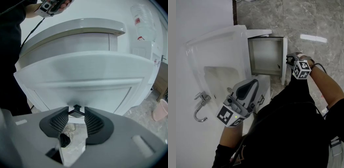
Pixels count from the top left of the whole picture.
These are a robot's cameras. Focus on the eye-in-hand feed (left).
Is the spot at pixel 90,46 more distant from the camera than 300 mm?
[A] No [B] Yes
[A]
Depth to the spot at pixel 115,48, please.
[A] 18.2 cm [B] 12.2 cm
[A]
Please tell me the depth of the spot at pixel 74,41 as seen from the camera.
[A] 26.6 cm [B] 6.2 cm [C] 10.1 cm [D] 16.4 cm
[D]
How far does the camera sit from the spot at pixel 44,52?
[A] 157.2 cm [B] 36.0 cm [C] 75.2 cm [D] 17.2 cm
[D]
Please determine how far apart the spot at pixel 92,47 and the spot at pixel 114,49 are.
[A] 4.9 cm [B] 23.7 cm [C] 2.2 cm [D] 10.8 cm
[D]
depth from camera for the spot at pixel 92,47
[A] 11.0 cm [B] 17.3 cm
[B]
